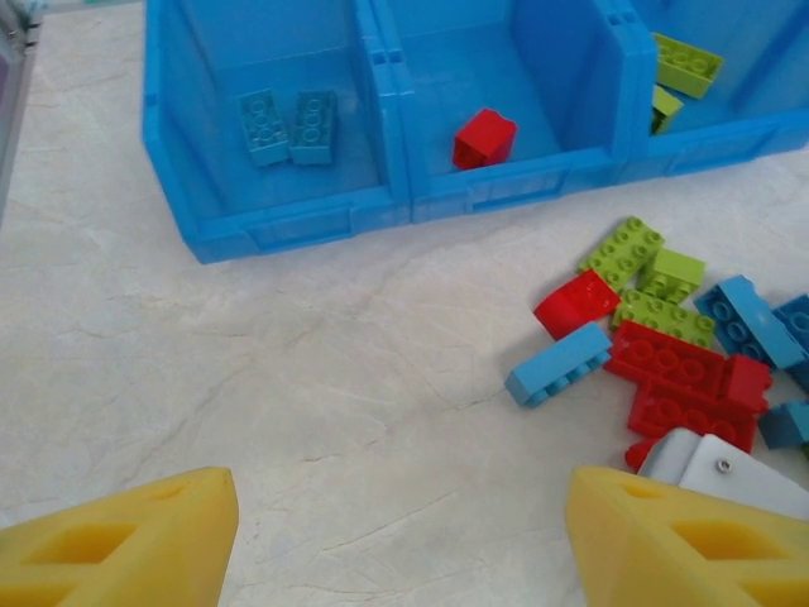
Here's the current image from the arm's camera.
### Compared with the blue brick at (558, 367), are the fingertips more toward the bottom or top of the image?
bottom

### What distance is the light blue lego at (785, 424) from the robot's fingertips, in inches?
12.0

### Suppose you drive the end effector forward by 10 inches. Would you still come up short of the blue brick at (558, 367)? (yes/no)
no

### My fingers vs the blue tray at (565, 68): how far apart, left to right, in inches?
right by 5.0

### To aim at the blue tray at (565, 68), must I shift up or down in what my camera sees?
up

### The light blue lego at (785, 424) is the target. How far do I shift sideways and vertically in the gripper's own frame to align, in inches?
right by 9.0 and down by 4.7

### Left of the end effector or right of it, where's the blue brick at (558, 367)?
right

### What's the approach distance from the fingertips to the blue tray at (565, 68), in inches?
13.6

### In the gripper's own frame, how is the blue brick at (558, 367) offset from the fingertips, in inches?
right by 3.8, down by 3.7 and forward by 7.4

